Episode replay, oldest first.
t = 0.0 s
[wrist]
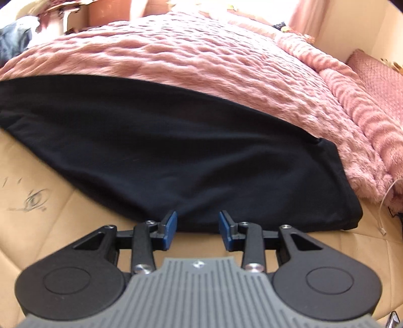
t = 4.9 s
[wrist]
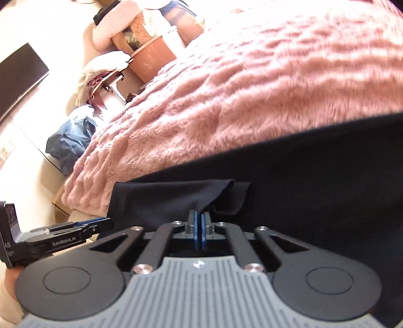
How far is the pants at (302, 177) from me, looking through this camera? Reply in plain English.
Its depth is about 14.6 centimeters.
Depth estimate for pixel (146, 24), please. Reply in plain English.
126.1 centimeters or so.
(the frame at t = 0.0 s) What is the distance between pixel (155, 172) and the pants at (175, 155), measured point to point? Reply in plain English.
About 3.8 centimeters.
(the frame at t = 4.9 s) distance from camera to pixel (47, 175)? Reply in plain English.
Looks like 108.6 centimeters.
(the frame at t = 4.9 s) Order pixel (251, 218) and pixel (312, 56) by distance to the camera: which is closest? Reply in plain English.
Pixel (251, 218), by the look of it.
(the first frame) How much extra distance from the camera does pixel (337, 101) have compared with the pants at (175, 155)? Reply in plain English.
By about 37.5 centimeters.
